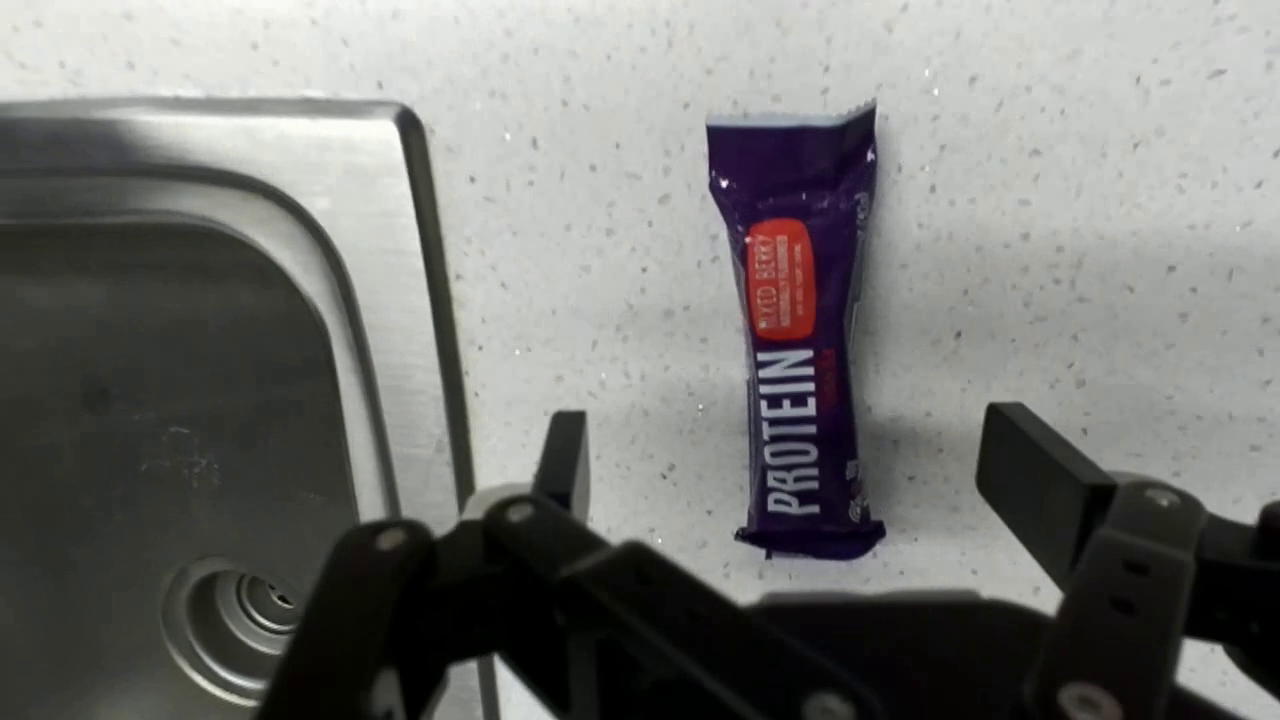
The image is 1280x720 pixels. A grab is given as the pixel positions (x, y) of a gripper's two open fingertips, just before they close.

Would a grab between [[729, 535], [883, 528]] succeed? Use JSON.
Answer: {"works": false, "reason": "off_balance"}

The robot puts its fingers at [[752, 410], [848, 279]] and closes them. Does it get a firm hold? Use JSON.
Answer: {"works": false, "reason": "too_narrow"}

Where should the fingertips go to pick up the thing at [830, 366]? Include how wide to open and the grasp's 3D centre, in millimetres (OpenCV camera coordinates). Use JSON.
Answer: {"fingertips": [[716, 352], [883, 343]], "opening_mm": 53, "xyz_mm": [49, -1, 234]}

